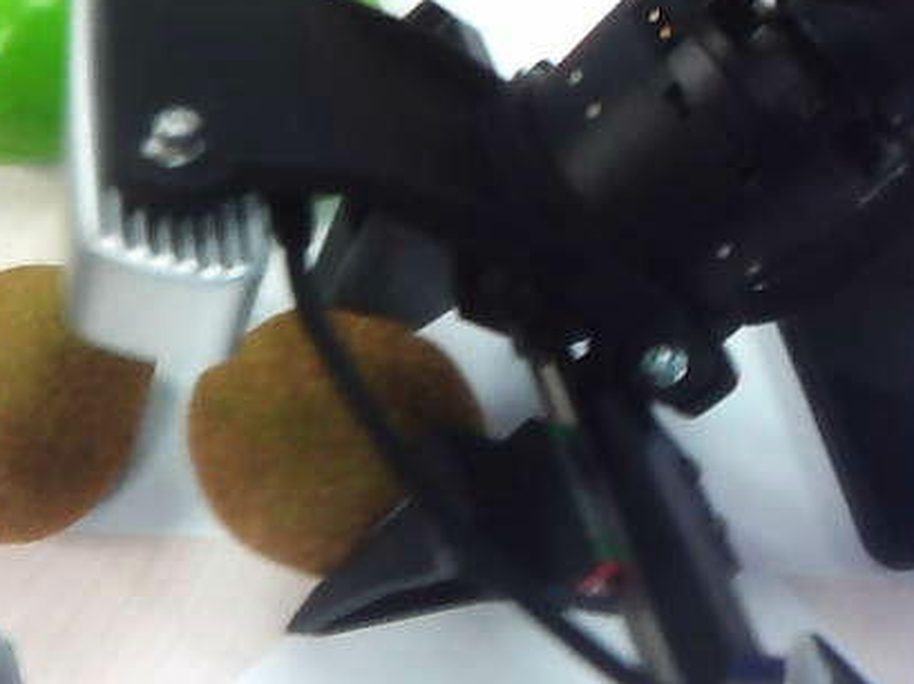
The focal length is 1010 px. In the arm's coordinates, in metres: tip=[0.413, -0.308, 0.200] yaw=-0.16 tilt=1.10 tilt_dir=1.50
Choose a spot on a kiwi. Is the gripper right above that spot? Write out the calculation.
Kiwi: at (7, 423)
Going straight down, the gripper lands: below the image
Offset right in the image ≈ -0.123 m
Offset up in the image ≈ 0.072 m
Image right, in the arm's axes = (cos(yaw), sin(yaw)) = (cos(-0.16), sin(-0.16)) = (0.987, -0.159)
Image up, in the arm's axes = (-sin(yaw), cos(yaw)) = (0.159, 0.987)
Move = offset right · image right + offset up · image up = -0.123 · (0.987, -0.159) + 0.072 · (0.159, 0.987) = (-0.110, 0.091) m
New position = tip + move = (0.413, -0.308) + (-0.110, 0.091) = (0.303, -0.217) m
Distance to move = √((-0.110)² + 0.091²) = 0.143 m
Lined up (within 0.02 m)? 0.143 ≥ 0.02, so no
